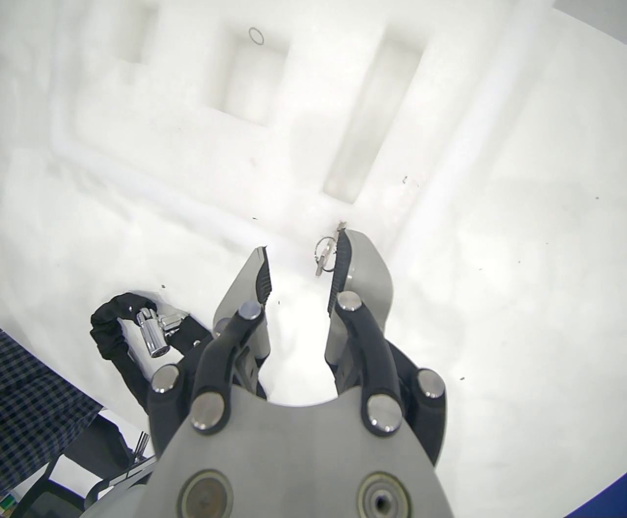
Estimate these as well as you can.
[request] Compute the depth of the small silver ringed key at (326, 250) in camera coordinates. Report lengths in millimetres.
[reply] Maybe 163 mm.
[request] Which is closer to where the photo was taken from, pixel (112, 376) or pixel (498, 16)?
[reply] The closer one is pixel (498, 16).
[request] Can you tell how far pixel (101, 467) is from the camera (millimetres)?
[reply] That's 741 mm.
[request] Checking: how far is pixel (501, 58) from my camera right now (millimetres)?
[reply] Roughly 133 mm from the viewpoint.
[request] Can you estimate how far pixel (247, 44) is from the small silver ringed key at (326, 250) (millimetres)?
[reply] roughly 142 mm
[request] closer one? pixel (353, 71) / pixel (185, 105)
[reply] Pixel (353, 71), by the look of it.
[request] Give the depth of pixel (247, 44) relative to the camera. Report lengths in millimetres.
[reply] Estimated at 142 mm.
